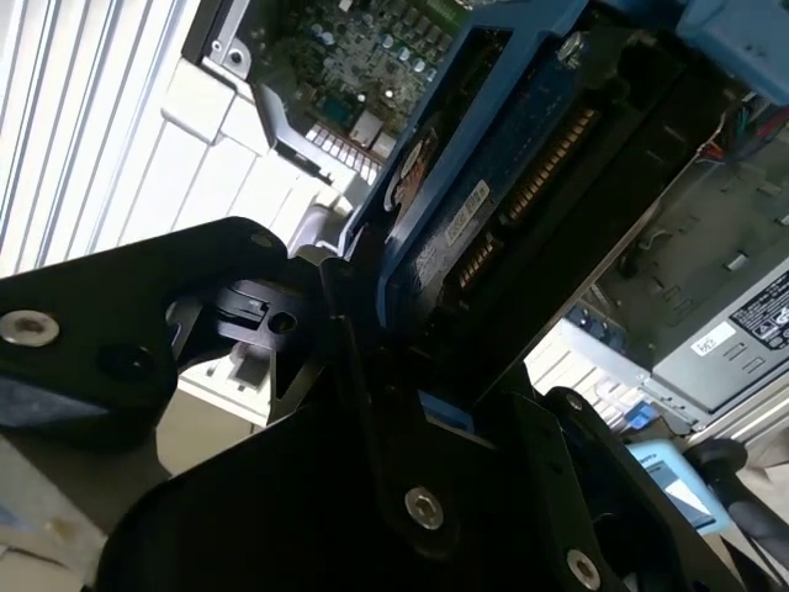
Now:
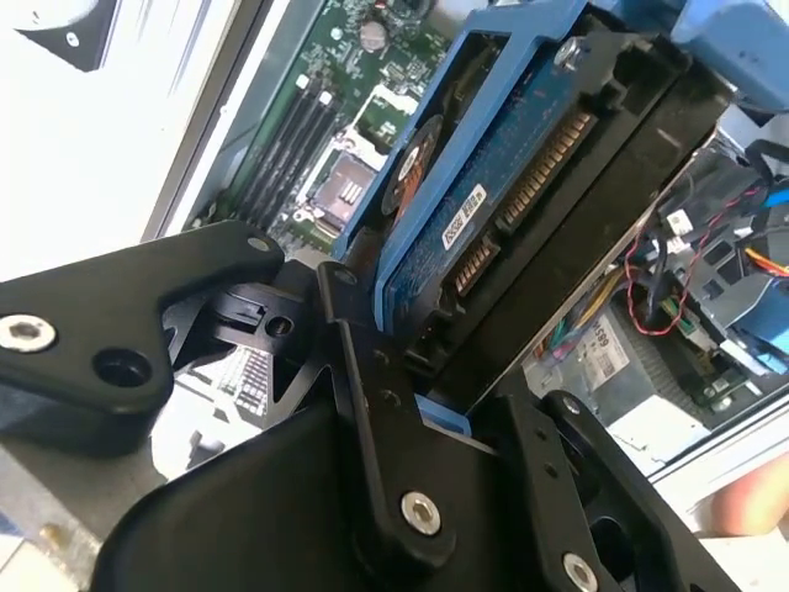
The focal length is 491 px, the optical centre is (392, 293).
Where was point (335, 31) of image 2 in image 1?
out of view
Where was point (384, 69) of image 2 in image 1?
out of view
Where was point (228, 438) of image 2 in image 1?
hidden
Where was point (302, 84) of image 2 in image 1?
out of view
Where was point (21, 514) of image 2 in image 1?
on the gripper
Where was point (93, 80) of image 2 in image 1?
out of view
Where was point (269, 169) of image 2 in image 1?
out of view
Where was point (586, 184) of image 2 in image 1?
moved
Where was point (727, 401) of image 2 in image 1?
out of view
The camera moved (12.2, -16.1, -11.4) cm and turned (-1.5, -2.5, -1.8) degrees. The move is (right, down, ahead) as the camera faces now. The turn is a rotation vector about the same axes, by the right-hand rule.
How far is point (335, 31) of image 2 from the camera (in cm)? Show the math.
Match in image 1: out of view, so can't triangulate
Depth by eye ≈ 36.9 cm
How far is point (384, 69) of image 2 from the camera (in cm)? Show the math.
Match in image 1: out of view, so can't triangulate
Depth by eye ≈ 38.2 cm
